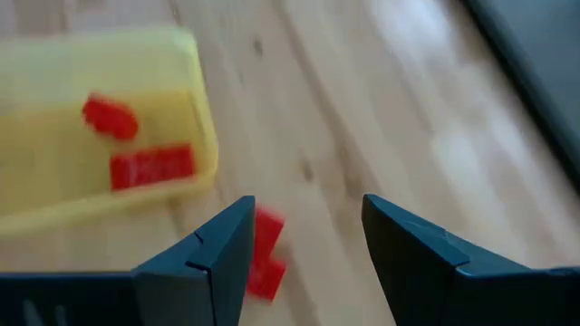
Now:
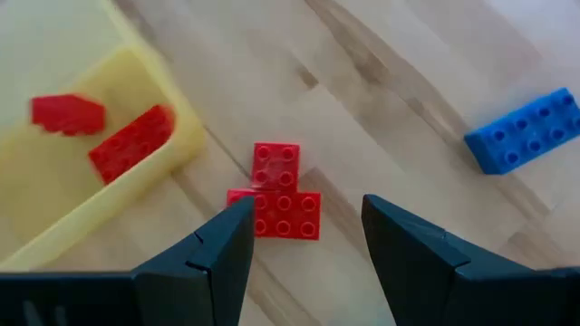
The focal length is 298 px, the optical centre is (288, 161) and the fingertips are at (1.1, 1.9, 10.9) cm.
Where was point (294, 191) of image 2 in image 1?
[268, 256]
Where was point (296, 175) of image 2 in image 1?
[274, 243]
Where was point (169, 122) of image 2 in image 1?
[194, 160]
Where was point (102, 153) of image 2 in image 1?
[124, 162]
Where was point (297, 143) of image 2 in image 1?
[283, 218]
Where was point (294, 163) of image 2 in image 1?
[275, 232]
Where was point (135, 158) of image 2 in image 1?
[151, 176]
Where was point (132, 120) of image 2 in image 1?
[160, 145]
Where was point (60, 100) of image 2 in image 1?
[113, 103]
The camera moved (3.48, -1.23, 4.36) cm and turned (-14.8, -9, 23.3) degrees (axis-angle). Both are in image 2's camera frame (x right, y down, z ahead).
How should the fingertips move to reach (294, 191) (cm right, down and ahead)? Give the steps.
Match in image 1: (268, 256)
Lens distortion: small
Corrected for the turn = (268, 256) rotated by (14.8, 9, -23.3) degrees = (336, 169)
Parallax in x = 336 − 294 = 42 px
Pixels from centre = 336 − 288 = 48 px
Depth = (focal length × move right − pixels from centre × move ahead) / parallax = (298 × 3.48 − 48 × 4.36) / 42 = (1037.04 − 209.28) / 42 = 827.76 / 42 = 19.7 cm
Right of the camera = (x − centre x) × depth / focal length = (294 − 288) × 19.7 / 298 = 0.4 cm
Down from the camera = (y − centre y) × depth / focal length = (191 − 161) × 19.7 / 298 = 2.0 cm
Offset = (right, down, depth) − fingertips = (0.4, 2.0, 19.7) − (1.1, 1.9, 10.9) = (-0.7, 0.1, 8.8) cm
Would closing now pinch that exact spot? no
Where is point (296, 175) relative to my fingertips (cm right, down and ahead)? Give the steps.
Match in image 1: (274, 243)
Lens distortion: small
Corrected for the turn = (274, 243) rotated by (14.8, 9, -23.3) degrees = (337, 156)
Parallax in x = 337 − 296 = 41 px
Pixels from centre = 337 − 288 = 49 px
Depth = (focal length × move right − pixels from centre × move ahead) / parallax = (298 × 3.48 − 49 × 4.36) / 41 = (1037.04 − 213.64) / 41 = 823.4 / 41 = 20.1 cm
Right of the camera = (x − centre x) × depth / focal length = (296 − 288) × 20.1 / 298 = 0.5 cm
Down from the camera = (y − centre y) × depth / focal length = (175 − 161) × 20.1 / 298 = 0.9 cm
Offset = (right, down, depth) − fingertips = (0.5, 0.9, 20.1) − (1.1, 1.9, 10.9) = (-0.6, -1.0, 9.2) cm
Would closing now pinch that exact spot? no
